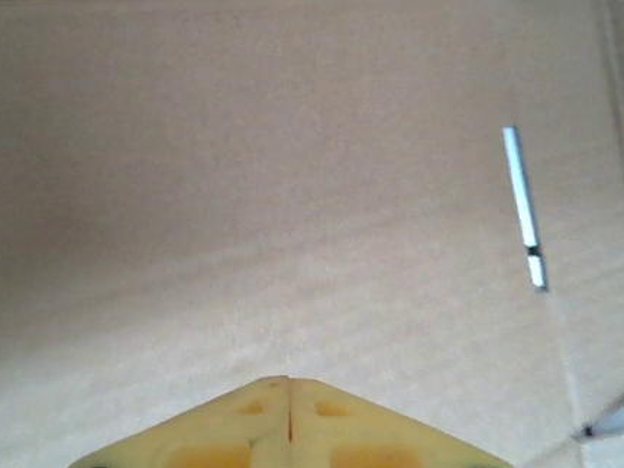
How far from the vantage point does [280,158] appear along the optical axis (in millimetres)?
155

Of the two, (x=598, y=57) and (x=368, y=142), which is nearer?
(x=368, y=142)

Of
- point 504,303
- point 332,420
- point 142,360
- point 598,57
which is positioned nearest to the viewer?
point 332,420

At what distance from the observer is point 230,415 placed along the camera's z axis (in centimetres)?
7.9

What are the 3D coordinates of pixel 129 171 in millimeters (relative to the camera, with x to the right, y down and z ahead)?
(-44, -15, 135)

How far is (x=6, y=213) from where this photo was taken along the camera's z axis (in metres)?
0.122

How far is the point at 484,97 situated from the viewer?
19.2 cm

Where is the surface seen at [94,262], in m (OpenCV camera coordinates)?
(-0.051, 0.007, 0.131)

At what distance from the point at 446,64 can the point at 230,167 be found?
0.274ft

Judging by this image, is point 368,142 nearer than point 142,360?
No

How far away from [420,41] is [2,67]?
121mm

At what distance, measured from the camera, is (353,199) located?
6.54 inches

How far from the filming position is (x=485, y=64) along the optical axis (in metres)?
0.193

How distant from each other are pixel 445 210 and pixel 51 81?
0.120 m

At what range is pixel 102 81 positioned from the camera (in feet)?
0.433

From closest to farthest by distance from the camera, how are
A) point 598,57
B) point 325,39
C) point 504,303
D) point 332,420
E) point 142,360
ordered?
point 332,420
point 142,360
point 325,39
point 504,303
point 598,57

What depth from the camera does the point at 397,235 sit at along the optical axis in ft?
0.569

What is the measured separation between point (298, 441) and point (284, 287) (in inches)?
3.29

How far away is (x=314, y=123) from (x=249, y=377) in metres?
0.071

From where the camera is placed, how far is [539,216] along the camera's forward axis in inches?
8.02

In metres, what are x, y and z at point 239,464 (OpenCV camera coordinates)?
(-0.009, 0.029, 0.074)

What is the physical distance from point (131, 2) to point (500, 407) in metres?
0.164

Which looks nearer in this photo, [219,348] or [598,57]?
[219,348]
